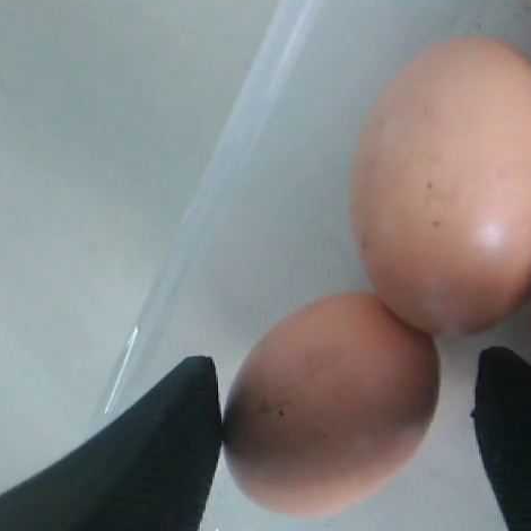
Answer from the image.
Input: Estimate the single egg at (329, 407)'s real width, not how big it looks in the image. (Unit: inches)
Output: Best guess: 1.5 in.
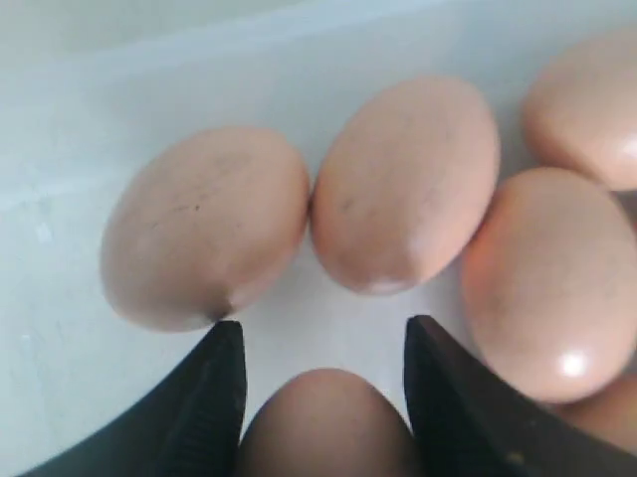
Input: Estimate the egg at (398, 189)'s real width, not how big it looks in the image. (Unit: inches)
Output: Best guess: 1.6 in.
